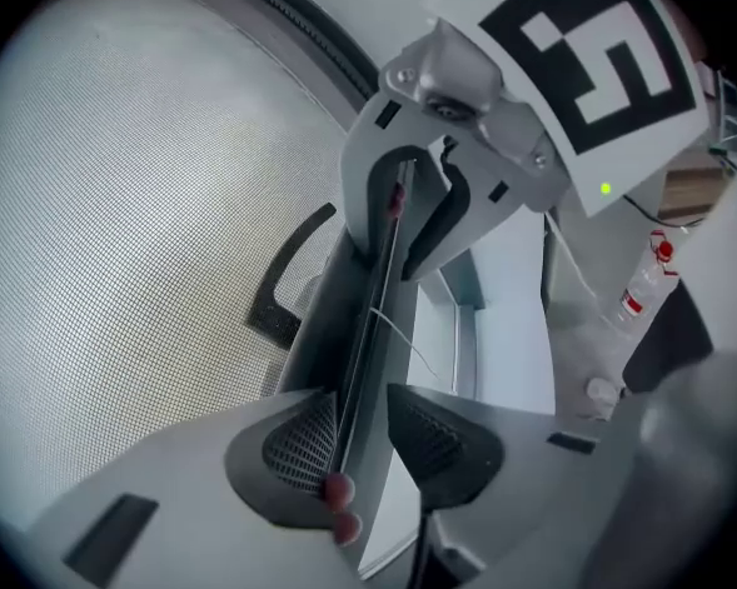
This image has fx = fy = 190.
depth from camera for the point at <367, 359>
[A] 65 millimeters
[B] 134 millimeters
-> B
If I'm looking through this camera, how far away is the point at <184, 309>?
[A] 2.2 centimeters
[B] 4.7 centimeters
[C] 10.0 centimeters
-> C
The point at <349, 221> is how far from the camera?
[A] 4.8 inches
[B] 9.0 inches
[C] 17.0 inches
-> A
